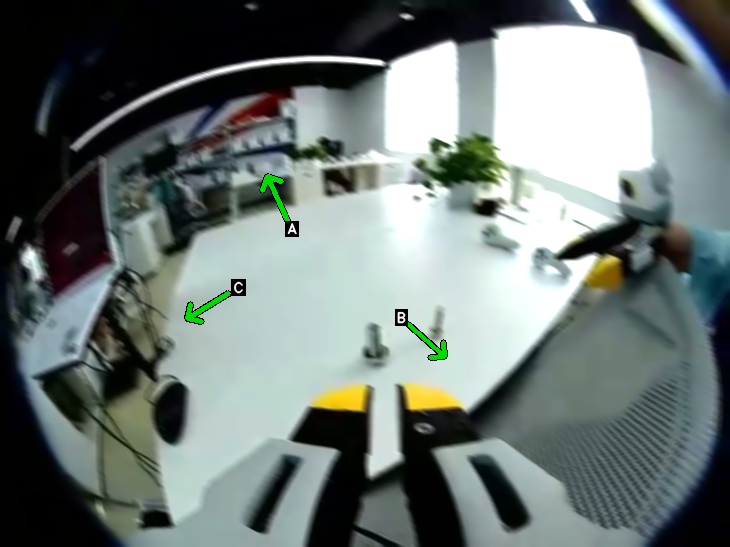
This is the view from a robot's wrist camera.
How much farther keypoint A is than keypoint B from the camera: 221.3 centimeters.
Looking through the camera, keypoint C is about 43.6 centimeters away.
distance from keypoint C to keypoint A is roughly 269.7 centimeters
